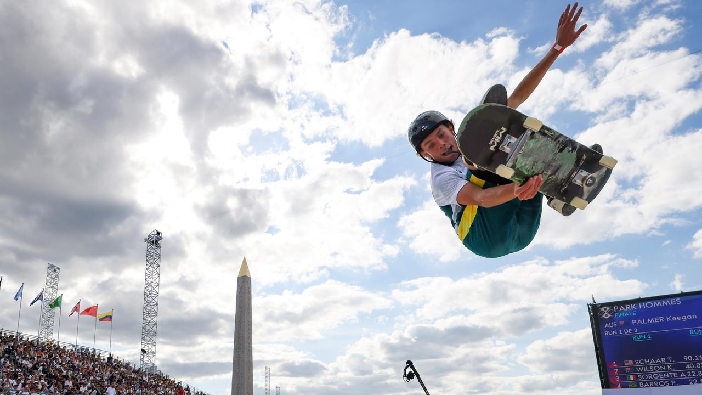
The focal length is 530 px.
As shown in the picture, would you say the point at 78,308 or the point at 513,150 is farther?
the point at 78,308

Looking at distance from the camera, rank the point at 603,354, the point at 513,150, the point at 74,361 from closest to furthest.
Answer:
1. the point at 513,150
2. the point at 603,354
3. the point at 74,361

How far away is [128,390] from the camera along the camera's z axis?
82.8ft

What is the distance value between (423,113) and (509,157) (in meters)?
1.10

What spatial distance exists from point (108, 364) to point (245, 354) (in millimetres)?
14012

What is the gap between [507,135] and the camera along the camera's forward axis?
4164 millimetres

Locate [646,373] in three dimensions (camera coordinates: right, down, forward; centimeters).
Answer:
(890, 531, 1592)

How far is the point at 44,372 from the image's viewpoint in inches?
840

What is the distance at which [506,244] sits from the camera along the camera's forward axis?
185 inches

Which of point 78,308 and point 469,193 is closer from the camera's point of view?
point 469,193

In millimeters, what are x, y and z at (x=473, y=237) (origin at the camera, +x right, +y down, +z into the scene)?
(1100, 362, 4742)

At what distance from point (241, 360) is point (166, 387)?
15.4m

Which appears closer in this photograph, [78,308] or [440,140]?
[440,140]

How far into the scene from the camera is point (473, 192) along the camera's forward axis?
4.18 metres

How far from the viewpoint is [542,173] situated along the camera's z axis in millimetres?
4254

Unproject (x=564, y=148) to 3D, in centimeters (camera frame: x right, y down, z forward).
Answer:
(173, -39, 429)

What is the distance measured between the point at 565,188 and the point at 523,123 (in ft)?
2.24

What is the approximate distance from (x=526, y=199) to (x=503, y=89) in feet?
3.19

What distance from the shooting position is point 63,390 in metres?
20.3

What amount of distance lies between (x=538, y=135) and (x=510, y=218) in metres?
0.74

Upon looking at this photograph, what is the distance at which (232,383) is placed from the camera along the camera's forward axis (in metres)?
18.3

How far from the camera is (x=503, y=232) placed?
4551mm

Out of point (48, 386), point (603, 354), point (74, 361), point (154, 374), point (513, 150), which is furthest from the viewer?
point (154, 374)
